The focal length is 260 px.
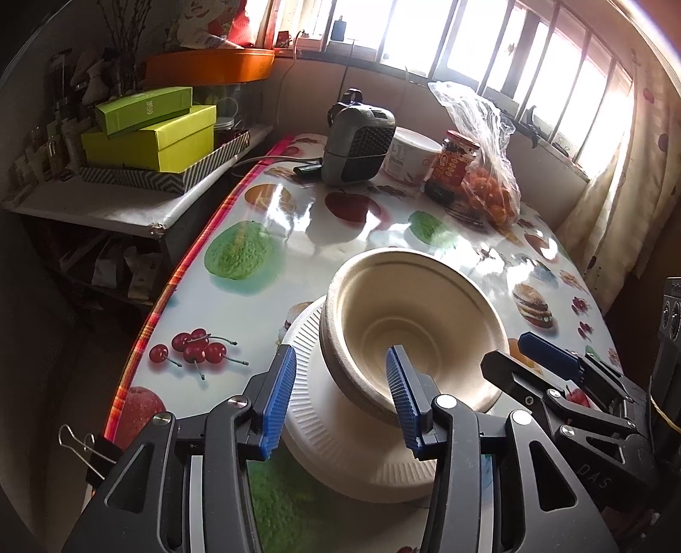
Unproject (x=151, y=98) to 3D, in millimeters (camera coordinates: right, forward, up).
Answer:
(-270, 228, 270)

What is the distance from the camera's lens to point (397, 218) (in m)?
0.369

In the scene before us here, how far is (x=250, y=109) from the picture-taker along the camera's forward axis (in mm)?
514

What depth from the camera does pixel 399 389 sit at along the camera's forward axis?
0.094 meters

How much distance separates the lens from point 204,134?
35.4 cm

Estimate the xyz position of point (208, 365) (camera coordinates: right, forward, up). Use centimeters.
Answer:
(-10.2, 18.1, -6.2)

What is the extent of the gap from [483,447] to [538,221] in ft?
2.385

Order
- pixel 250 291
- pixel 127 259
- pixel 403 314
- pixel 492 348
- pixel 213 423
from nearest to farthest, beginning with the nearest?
pixel 213 423 < pixel 492 348 < pixel 403 314 < pixel 250 291 < pixel 127 259

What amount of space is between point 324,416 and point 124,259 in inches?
23.86

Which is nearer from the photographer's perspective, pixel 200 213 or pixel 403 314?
pixel 403 314

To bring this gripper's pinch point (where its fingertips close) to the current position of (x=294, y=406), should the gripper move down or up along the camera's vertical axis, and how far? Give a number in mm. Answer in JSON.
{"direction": "down", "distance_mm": 44}

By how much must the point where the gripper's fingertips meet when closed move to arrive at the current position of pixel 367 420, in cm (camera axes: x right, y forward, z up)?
(2.0, 3.4, -5.8)

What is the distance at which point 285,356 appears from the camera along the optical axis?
0.360 ft

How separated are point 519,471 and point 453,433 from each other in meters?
0.024

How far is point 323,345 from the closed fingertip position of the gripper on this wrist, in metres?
0.014

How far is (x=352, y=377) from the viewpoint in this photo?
4.69 inches

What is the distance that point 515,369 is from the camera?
11.3cm

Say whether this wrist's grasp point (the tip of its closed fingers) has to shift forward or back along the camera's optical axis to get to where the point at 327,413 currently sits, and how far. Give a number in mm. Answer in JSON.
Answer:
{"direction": "forward", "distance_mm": 31}

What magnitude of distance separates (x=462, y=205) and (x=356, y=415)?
461mm

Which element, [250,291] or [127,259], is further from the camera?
[127,259]

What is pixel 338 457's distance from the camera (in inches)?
5.39

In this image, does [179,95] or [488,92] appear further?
[488,92]

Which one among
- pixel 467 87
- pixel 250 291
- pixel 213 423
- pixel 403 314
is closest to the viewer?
pixel 213 423

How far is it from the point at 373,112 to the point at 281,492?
0.431 metres

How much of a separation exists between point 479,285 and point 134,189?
0.546 m

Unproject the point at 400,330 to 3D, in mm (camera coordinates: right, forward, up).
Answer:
(49, 200, -35)

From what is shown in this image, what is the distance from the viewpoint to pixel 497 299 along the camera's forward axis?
0.303 m
